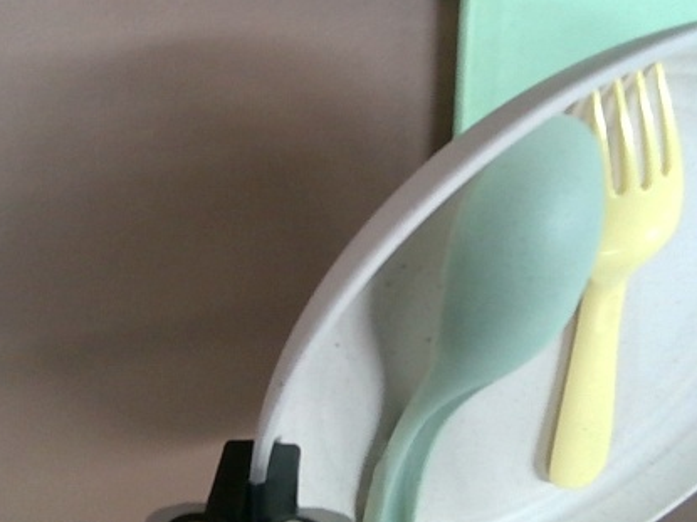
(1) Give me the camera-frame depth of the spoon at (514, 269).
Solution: 0.142 meters
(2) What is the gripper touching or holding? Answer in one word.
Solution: Plate
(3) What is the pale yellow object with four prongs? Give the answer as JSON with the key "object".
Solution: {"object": "fork"}
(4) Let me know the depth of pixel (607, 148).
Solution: 0.147 meters
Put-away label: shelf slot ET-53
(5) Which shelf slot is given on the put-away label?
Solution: Slot ET-53
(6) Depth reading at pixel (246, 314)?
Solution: 0.310 meters
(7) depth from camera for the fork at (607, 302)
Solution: 0.182 meters
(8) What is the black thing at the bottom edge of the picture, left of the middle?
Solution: Part of the gripper
